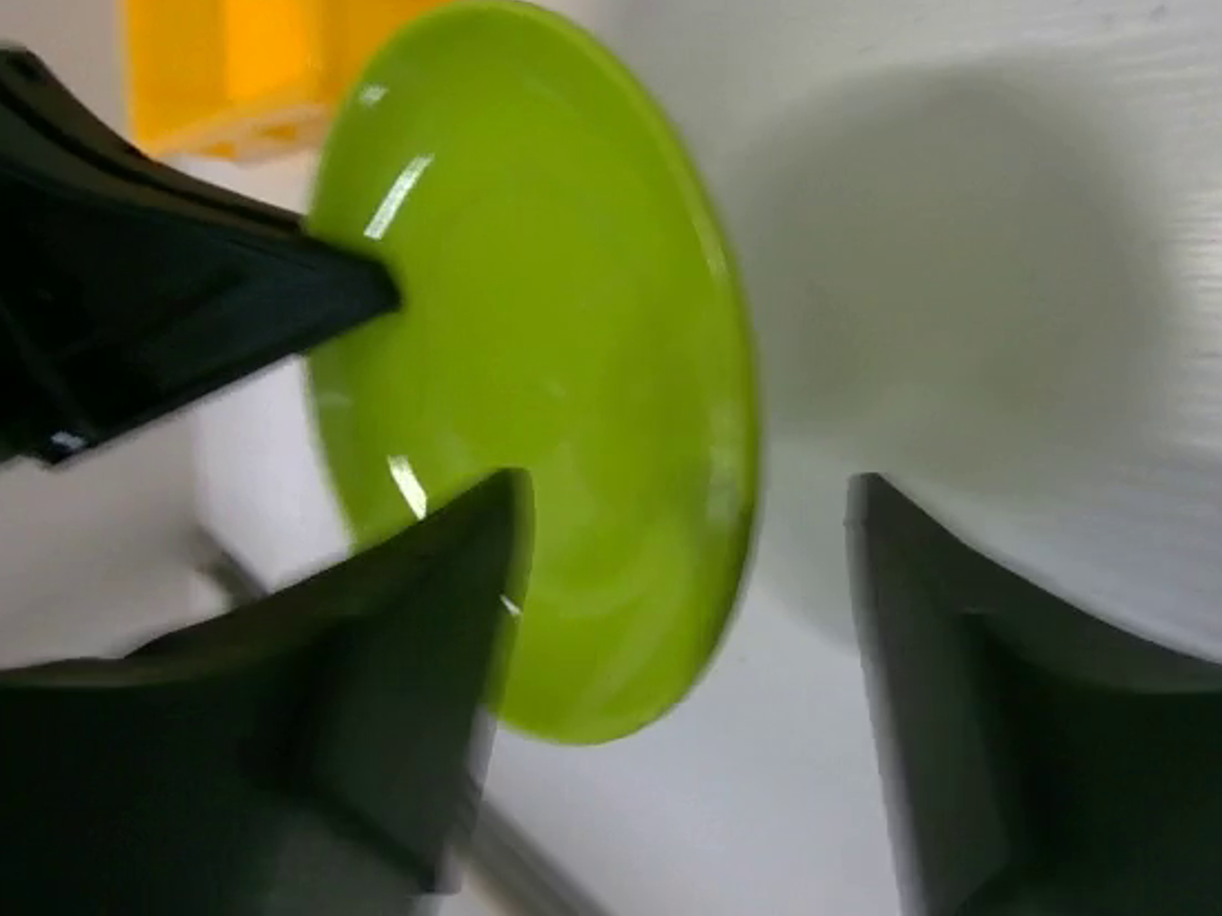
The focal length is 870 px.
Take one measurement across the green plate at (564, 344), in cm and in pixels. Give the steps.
Physical size: about 13.9 cm
Edge pixels: (523, 6), (543, 735)
Apparent size = sqrt((543 - 523)^2 + (735 - 6)^2) = 729 px
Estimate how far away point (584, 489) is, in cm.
19.0
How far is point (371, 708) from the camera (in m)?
0.082
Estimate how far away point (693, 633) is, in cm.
15.0
